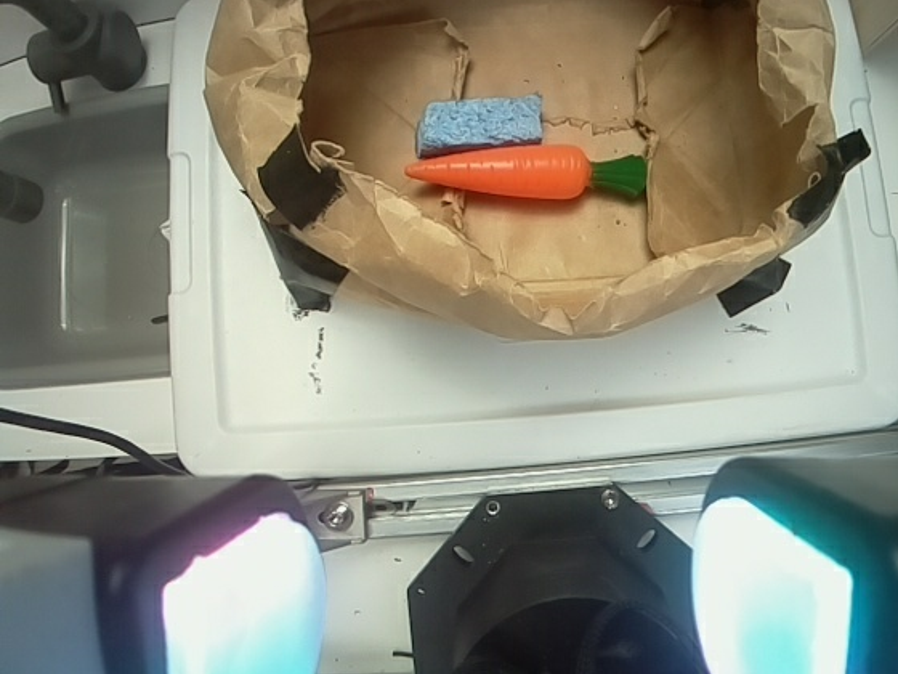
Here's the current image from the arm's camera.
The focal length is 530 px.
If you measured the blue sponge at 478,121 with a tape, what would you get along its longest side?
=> approx. 2.6 inches
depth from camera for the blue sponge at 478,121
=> approx. 10.7 inches
